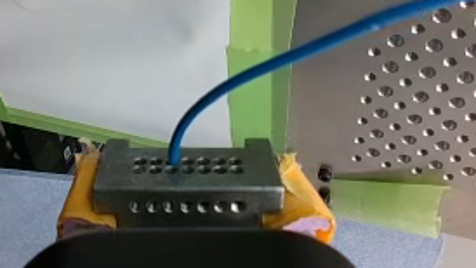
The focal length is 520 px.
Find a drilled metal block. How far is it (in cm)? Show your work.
Location: (218, 192)
Edge pixels: (94, 185), (280, 183)
Size in the image = sqrt((280 - 94)**2 + (185 - 183)**2) = 186 px
Actual size ~ 4.3 cm
Depth = focal length * actual size / size in the image = 520 * 4.3 / 186 = 12.0 cm
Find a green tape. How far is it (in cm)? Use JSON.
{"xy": [388, 204], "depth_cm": 38.5}
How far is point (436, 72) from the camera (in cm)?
30.1
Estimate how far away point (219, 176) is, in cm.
12.3
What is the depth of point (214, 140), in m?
0.43
